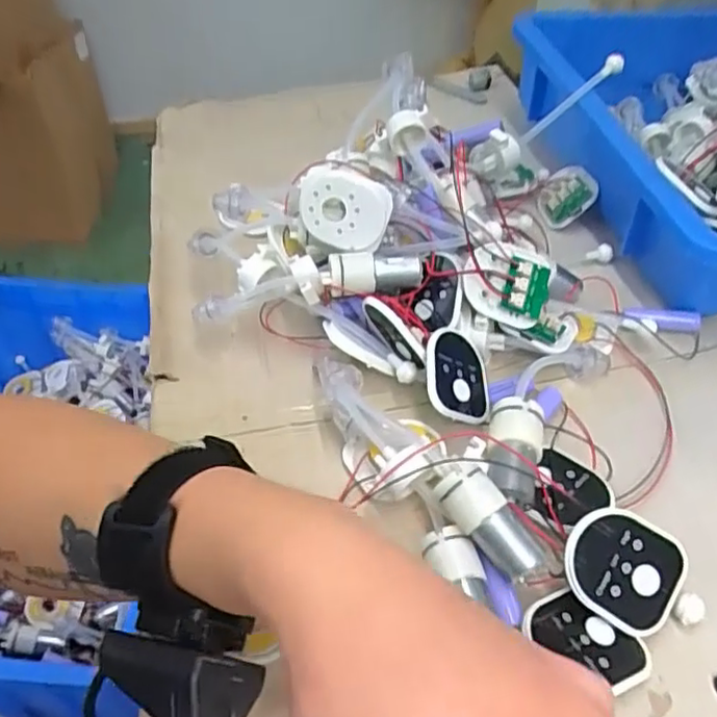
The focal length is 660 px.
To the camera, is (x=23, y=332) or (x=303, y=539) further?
(x=23, y=332)

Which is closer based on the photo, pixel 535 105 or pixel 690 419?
pixel 690 419

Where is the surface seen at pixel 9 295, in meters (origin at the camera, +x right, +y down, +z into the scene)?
(-0.523, -0.095, 0.998)

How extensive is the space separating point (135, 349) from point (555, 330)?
0.739 meters

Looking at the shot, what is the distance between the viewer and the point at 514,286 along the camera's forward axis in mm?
418

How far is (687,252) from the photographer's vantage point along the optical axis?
42.9 centimetres

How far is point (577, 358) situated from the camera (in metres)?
0.436

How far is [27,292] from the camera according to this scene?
0.995 meters

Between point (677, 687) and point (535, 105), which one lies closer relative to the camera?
point (677, 687)

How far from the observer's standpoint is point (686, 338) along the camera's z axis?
460 millimetres

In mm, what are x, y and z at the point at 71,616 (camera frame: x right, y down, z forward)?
(-324, 291, 748)

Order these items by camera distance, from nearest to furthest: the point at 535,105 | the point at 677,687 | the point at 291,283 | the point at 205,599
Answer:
the point at 205,599, the point at 677,687, the point at 291,283, the point at 535,105

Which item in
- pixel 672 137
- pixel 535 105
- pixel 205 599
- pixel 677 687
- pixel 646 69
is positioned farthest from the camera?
pixel 646 69

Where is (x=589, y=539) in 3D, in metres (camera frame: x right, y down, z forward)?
(0.108, 0.084, 0.308)

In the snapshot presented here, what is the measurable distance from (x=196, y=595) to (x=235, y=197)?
315mm

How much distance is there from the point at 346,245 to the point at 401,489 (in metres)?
0.173

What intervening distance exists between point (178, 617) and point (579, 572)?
180 millimetres

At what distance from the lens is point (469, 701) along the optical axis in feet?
0.562

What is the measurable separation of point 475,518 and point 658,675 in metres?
0.106

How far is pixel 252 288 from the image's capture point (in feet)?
1.460

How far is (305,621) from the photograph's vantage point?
7.62 inches

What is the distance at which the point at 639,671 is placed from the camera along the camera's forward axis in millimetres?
292

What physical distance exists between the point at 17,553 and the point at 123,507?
64 mm
